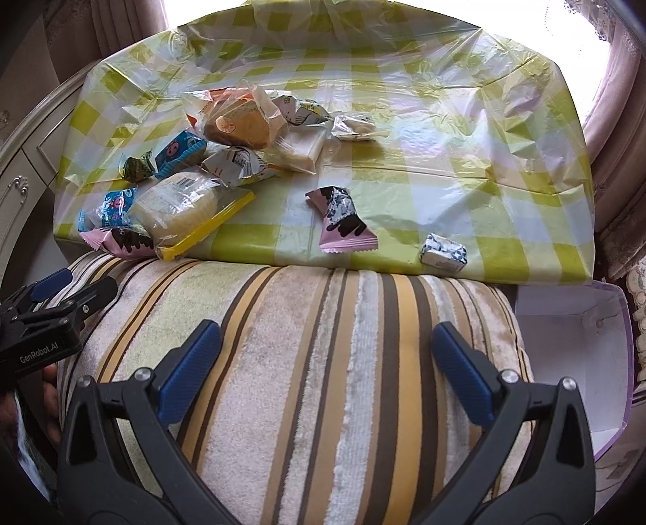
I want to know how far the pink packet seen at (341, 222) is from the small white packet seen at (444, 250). Around 8.0cm.
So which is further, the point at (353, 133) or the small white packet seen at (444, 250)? It's the point at (353, 133).
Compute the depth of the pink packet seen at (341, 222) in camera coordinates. It's roughly 16.0cm from the lens.
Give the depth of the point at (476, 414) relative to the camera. Depth: 6.1cm.
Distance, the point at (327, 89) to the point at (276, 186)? Close to 23.6cm.
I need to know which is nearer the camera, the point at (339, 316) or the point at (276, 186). I'd say the point at (339, 316).
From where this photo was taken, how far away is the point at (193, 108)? Roughly 20.3cm.
